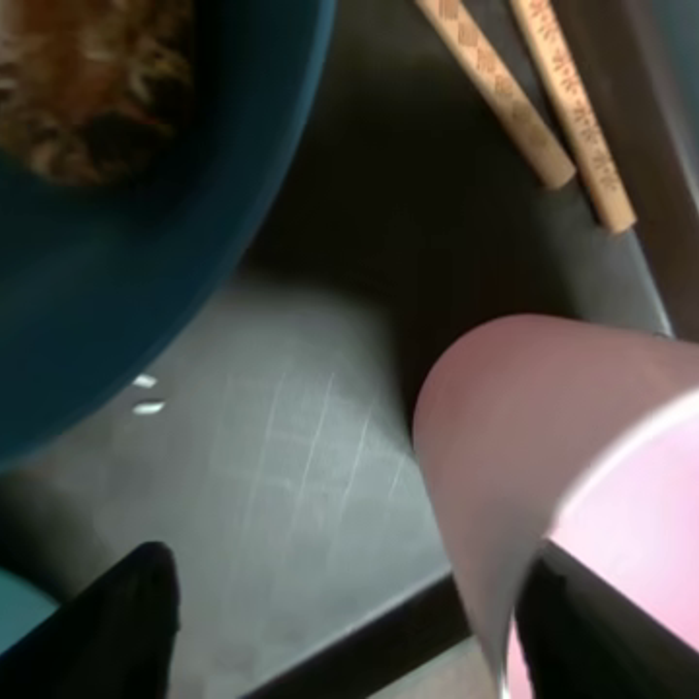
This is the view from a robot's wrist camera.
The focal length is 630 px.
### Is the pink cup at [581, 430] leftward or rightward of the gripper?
right

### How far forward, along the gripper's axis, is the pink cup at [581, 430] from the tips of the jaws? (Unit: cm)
approx. 0.5 centimetres

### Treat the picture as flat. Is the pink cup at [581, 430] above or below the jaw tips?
above

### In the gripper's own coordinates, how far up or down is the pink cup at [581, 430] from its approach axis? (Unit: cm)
up: 2.2 centimetres

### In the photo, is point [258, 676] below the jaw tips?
yes

